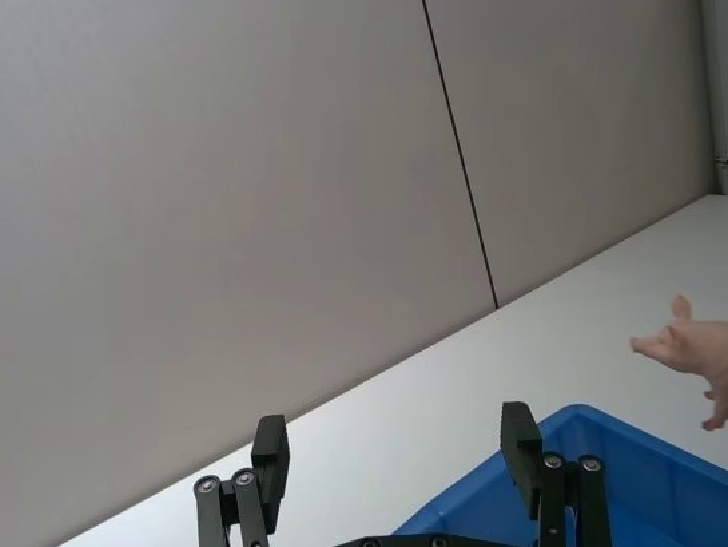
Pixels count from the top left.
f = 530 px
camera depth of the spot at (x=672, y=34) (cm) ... 67.9
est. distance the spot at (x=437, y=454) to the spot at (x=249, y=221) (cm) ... 26.4
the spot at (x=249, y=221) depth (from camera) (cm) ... 49.0
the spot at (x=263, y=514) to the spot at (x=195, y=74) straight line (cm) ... 40.2
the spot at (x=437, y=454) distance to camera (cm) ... 44.5
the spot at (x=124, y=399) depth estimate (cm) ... 46.9
